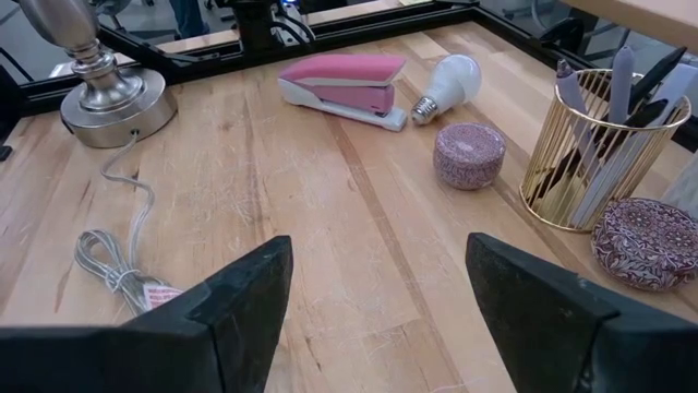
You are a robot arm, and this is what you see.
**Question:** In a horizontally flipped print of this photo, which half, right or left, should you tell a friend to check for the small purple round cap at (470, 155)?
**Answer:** Left

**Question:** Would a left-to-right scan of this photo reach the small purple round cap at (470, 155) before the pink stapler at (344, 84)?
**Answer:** No

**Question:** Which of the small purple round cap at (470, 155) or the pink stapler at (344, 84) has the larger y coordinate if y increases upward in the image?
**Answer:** The pink stapler

